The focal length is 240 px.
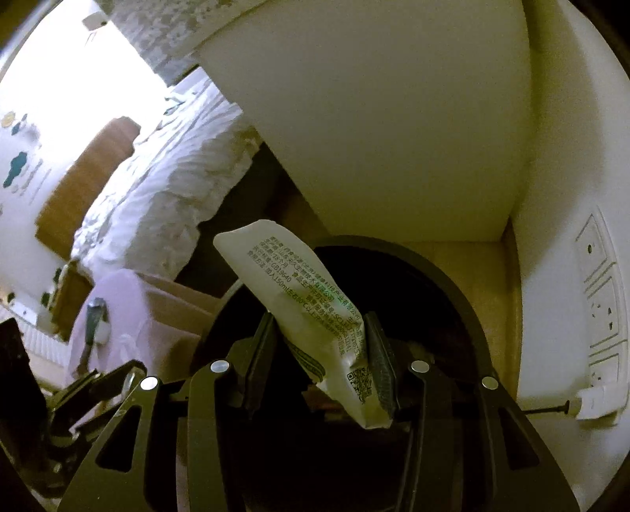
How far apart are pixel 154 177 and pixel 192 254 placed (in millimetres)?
329

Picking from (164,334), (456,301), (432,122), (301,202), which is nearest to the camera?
(456,301)

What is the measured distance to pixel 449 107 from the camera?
0.321 metres

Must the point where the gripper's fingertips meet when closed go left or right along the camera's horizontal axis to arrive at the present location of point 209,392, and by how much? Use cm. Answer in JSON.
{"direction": "left", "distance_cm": 3.3}

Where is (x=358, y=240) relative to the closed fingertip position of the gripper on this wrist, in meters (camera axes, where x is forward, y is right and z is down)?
(0.098, 0.039, -0.057)

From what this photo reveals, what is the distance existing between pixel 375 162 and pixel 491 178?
0.280 metres

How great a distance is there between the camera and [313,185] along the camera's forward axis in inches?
24.27

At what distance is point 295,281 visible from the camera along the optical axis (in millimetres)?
115

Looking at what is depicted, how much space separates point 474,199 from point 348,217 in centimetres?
36.9

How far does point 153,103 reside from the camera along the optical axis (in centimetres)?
164.0

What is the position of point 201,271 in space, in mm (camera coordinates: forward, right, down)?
(652, -337, 29)

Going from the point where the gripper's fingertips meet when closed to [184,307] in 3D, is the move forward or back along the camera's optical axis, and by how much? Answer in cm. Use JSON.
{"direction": "forward", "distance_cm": 15.6}

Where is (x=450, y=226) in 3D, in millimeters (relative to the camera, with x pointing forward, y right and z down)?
(622, 386, -102)

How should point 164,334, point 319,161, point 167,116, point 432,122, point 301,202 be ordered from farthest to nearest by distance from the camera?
point 167,116 > point 301,202 > point 319,161 > point 432,122 > point 164,334

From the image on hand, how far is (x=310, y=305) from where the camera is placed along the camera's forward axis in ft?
0.363

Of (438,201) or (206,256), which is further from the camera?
(206,256)

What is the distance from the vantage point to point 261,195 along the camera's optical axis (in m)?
0.865

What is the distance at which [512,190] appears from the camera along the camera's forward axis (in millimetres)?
429

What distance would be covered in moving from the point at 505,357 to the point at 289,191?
1006mm

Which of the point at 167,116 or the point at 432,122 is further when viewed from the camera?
the point at 167,116

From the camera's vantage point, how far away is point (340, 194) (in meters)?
0.628

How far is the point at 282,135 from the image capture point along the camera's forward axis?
47.9 cm

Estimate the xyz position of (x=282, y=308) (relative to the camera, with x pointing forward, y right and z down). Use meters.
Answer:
(0.109, -0.016, 0.022)

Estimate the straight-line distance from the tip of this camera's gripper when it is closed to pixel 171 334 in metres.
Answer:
0.180

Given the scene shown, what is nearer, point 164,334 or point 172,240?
point 164,334

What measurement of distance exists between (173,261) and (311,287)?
1.916 ft

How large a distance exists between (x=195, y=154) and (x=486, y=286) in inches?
37.82
